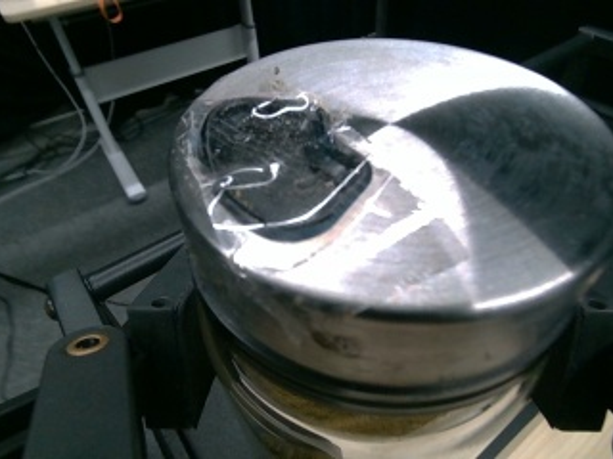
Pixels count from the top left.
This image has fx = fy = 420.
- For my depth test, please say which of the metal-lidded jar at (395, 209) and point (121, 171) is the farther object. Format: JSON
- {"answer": "point (121, 171)"}
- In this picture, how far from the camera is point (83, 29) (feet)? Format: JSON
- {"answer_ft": 5.0}
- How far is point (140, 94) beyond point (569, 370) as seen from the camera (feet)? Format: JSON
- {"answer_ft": 6.1}
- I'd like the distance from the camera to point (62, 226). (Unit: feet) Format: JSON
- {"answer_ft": 5.0}
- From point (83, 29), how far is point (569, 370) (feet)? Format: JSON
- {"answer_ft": 6.1}
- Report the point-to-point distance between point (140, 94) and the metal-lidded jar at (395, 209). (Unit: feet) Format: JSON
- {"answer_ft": 7.0}
